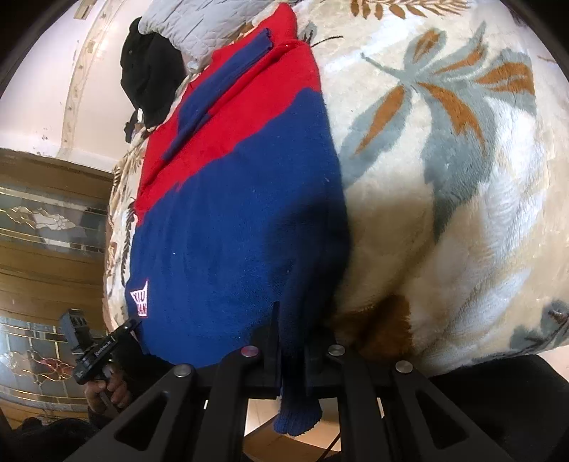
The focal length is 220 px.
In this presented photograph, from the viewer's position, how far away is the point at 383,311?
3.30 inches

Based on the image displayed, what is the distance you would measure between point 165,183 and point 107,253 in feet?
2.251

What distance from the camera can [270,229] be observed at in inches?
4.86

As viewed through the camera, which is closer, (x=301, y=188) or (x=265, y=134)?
(x=301, y=188)

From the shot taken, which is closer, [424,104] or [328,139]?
[424,104]

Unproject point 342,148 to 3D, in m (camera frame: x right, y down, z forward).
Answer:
(0.029, -0.054, 0.105)

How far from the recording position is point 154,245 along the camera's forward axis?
0.255 metres

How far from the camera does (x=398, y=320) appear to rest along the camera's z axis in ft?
0.259

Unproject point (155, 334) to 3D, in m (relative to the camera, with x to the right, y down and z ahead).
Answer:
(-0.168, 0.107, 0.226)

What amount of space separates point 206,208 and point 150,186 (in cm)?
25.2

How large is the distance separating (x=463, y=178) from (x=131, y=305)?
1.475 ft

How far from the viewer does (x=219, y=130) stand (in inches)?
7.95

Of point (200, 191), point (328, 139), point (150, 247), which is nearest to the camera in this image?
point (328, 139)

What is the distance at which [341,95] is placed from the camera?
0.111m

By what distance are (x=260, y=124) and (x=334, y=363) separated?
0.548 feet

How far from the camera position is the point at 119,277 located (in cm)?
42.4

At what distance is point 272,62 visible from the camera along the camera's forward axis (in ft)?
0.551

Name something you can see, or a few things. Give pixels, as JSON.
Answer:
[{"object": "black garment", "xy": [149, 68]}]
